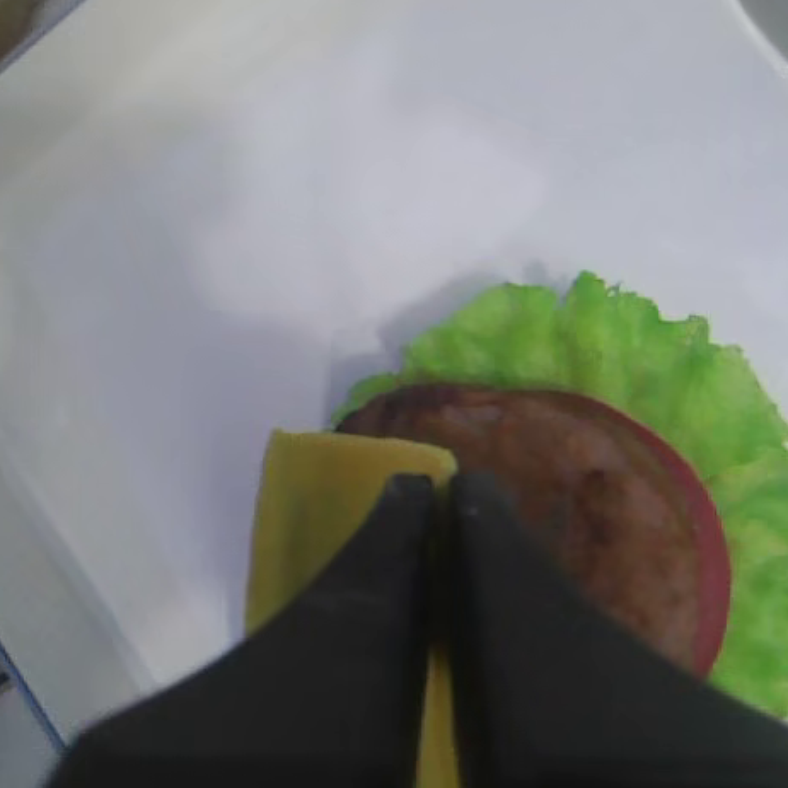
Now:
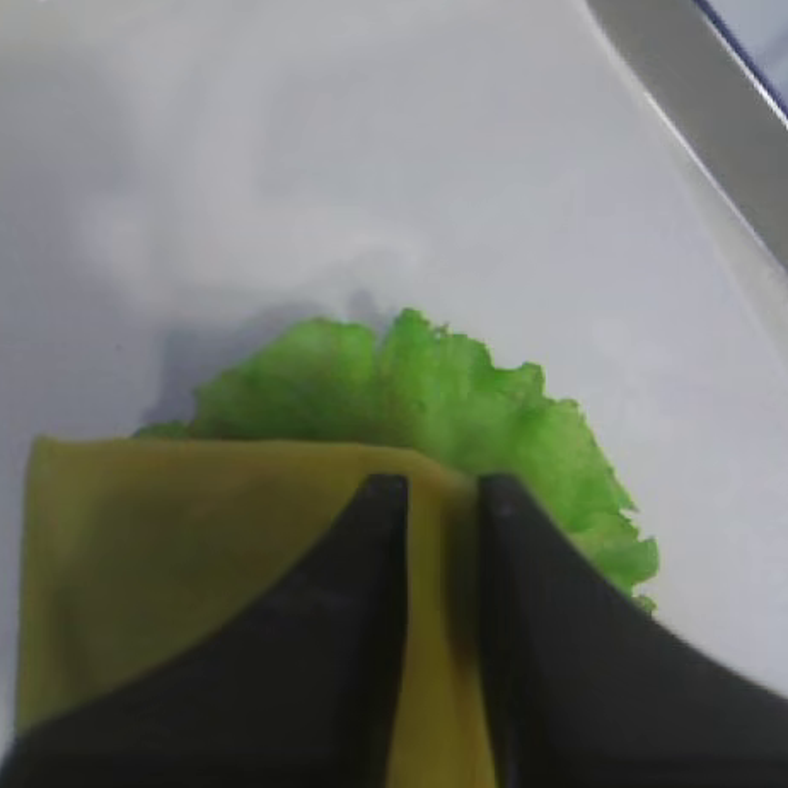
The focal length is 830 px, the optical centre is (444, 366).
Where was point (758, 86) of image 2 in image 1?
out of view
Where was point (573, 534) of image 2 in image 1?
[738, 467]
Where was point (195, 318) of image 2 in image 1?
[392, 290]
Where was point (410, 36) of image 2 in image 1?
[573, 35]
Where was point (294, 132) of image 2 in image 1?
[473, 126]
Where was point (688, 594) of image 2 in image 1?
out of view
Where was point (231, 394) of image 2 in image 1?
[433, 349]
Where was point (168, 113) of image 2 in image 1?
[366, 117]
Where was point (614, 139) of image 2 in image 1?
[765, 113]
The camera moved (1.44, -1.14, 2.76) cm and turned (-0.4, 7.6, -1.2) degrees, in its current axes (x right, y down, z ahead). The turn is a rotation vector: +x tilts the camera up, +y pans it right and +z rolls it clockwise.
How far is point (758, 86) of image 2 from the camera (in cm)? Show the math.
Match in image 1: out of view, so can't triangulate
Depth by eye ≈ 16.8 cm
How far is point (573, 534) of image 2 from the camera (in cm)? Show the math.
Match in image 1: (738, 467)
Lens distortion: small
Without the rotation = (738, 467) rotated by (0.4, -7.6, 1.2) degrees = (617, 462)
Disparity in y = 462 - 534 = -72 px
Pixels from centre = 462 - 366 = 96 px
Depth = (focal length · move down - pixels from centre · move ahead) / disparity = (830 · (-1.14) - 96 · 2.76) / (-72) = (-946.2 - 264.96) / (-72) = -1211.16 / (-72) = 16.8 cm
